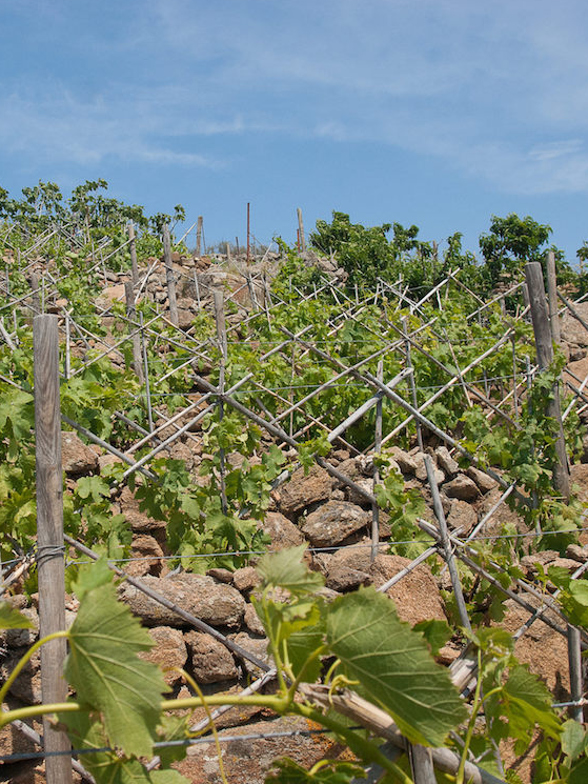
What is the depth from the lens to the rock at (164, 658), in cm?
393.6
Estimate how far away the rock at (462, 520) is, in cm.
579.3
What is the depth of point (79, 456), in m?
5.684
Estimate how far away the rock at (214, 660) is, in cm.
400.8
